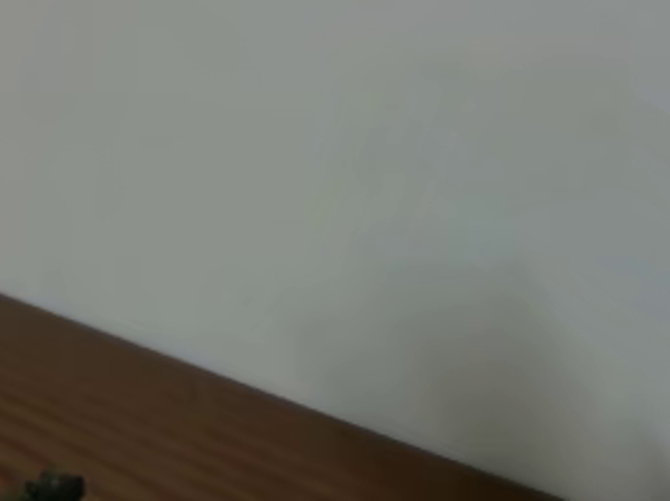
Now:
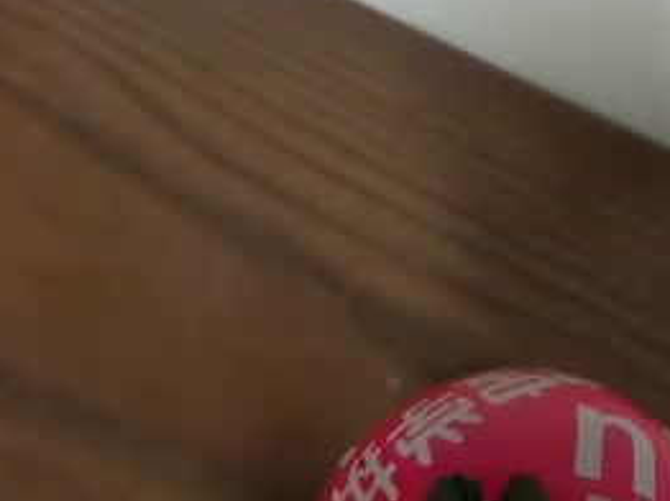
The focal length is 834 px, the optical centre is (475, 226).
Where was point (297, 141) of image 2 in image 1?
out of view
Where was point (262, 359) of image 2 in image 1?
out of view
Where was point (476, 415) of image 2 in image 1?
moved
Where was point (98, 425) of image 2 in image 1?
out of view
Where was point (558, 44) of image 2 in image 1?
[410, 403]
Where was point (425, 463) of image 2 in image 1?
moved
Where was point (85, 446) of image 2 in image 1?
out of view
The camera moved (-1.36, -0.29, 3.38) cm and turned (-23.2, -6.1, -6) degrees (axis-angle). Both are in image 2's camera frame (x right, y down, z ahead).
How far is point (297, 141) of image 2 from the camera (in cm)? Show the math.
Match in image 1: out of view, so can't triangulate
Depth: about 20.1 cm
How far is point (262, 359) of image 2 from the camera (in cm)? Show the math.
Match in image 1: out of view, so can't triangulate
Depth: about 17.1 cm
